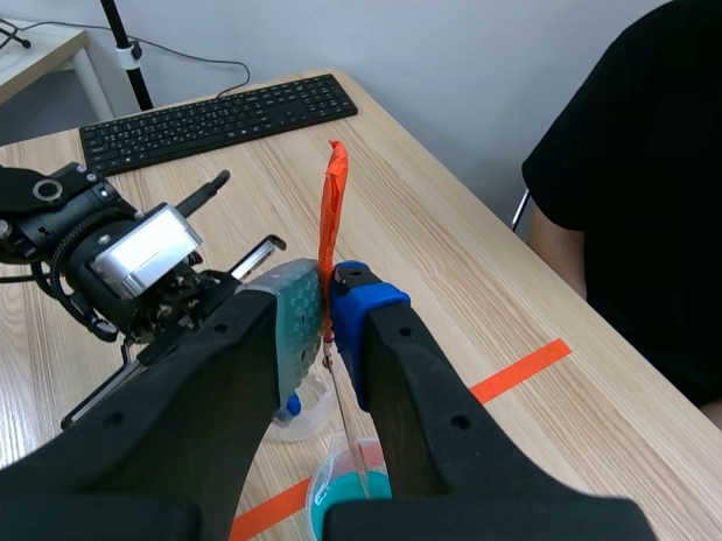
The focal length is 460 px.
- straight-line distance the surface at (274, 479) to the surface at (426, 138): 72.6 cm.
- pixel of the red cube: No red cube in this image.
- sensor-to-surface at (646, 178) distance: 50.1 cm.
- pixel of the black keyboard: (212, 114)
